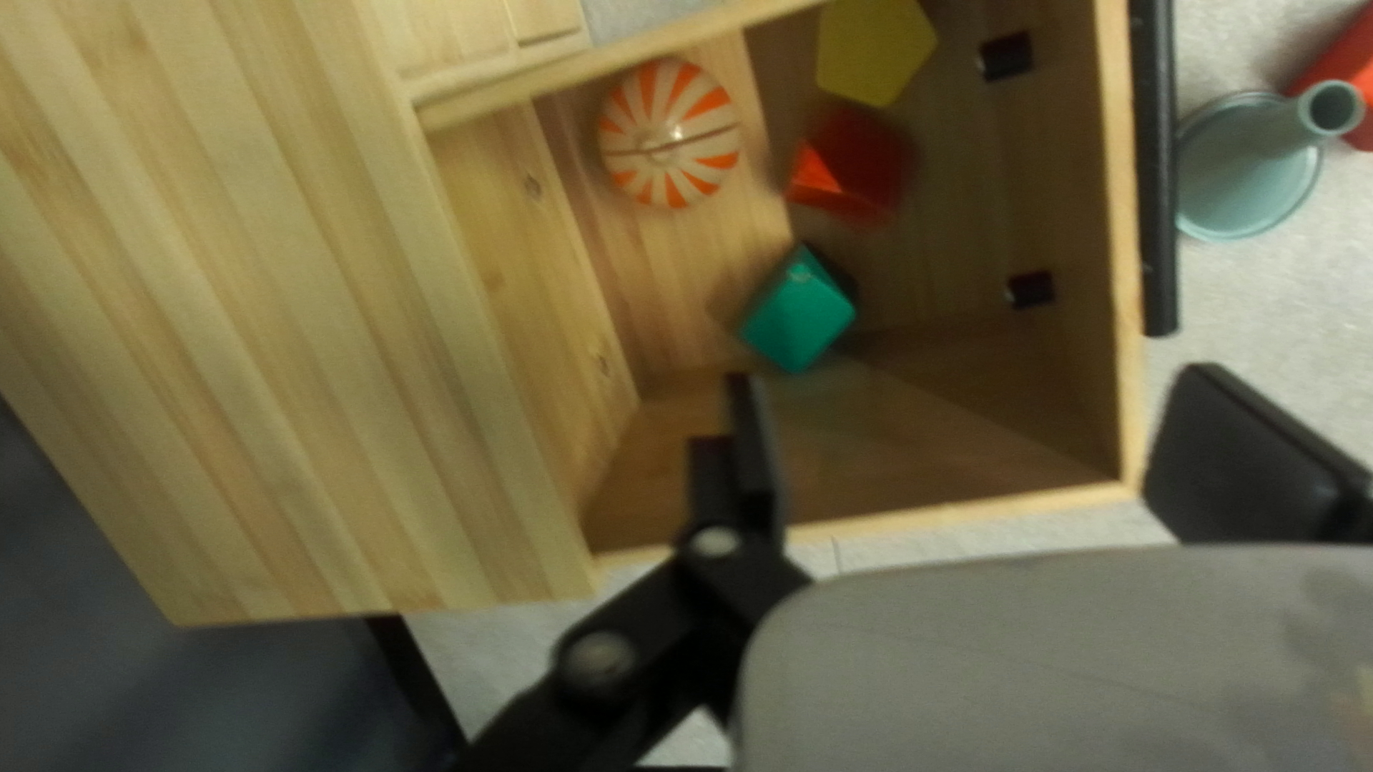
in the frame, does the striped ball seen at (668, 134) sit left or right of the open drawer seen at (987, 444)?
1. left
2. right
1
Horizontal position check: is the handle seen at (1159, 172) right or left of the red block seen at (854, 166) in the image?
1. left
2. right
2
Which way across the photo must the handle seen at (1159, 172) be dragged so that it reaches the yellow block seen at (876, 50)? Choose right or left.
1. left
2. right
1
Compared with 1 in, is the teal block seen at (799, 312) wider?
1. No
2. Yes
2
with the yellow block seen at (876, 50) as reference, is the handle seen at (1159, 172) up or down in the image
1. down
2. up
1
From the yellow block seen at (876, 50) to the teal block seen at (799, 312): what is the 3D move in camera-relative left/right, up/down and forward/back?
1. 0.8 in to the left / 3.5 in down / 1.8 in forward
2. 0.8 in to the right / 3.5 in down / 1.8 in forward
3. 0.8 in to the left / 3.5 in up / 1.8 in forward
4. 0.8 in to the right / 3.5 in up / 1.8 in forward
1
